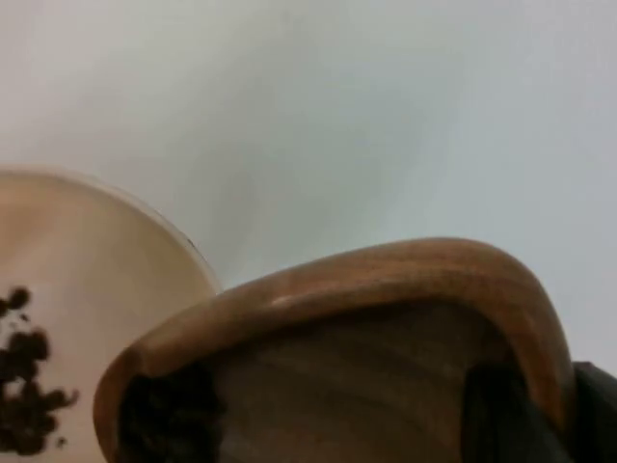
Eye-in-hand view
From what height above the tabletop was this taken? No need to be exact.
It's 340mm up.

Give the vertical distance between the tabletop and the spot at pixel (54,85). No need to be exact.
It's 0mm up.

